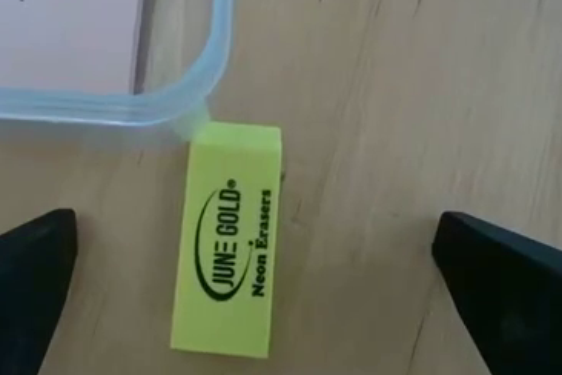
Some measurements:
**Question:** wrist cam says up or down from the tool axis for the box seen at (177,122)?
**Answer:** It's up.

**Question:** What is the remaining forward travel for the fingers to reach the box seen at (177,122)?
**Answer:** Close to 0.010 m.

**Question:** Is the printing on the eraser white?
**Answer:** No, the printing on the eraser is black.

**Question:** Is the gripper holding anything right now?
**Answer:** No, its two dark fingers are open and not holding anything.

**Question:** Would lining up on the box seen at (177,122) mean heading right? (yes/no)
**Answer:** no

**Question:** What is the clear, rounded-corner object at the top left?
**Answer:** It is a see-through plastic container, only partly in view.

